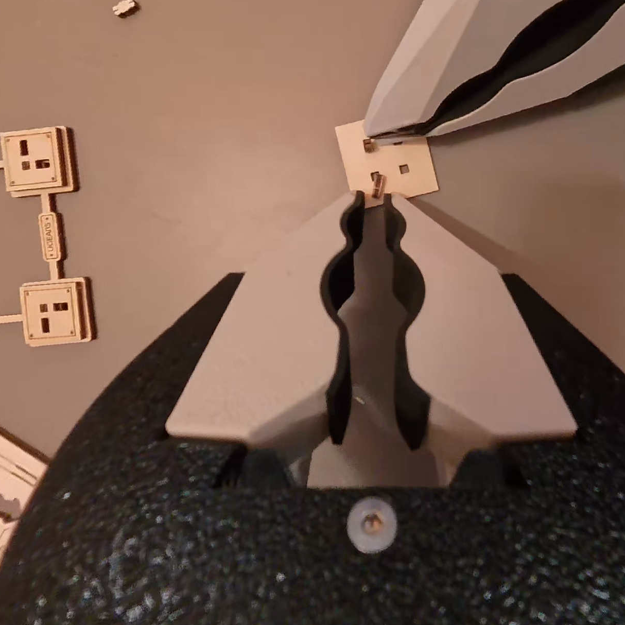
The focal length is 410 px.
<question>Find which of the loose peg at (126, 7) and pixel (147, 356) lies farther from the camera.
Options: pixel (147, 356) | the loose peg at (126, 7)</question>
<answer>the loose peg at (126, 7)</answer>
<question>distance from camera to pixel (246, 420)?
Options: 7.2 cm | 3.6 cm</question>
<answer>7.2 cm</answer>
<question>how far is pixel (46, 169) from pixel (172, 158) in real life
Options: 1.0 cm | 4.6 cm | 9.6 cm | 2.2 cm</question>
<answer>4.6 cm</answer>
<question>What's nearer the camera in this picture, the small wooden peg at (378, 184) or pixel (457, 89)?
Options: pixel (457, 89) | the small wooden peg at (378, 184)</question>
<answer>pixel (457, 89)</answer>
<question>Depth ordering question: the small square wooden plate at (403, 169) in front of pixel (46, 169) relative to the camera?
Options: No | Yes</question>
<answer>Yes</answer>
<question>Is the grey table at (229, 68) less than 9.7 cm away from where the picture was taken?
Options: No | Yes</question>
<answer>No</answer>
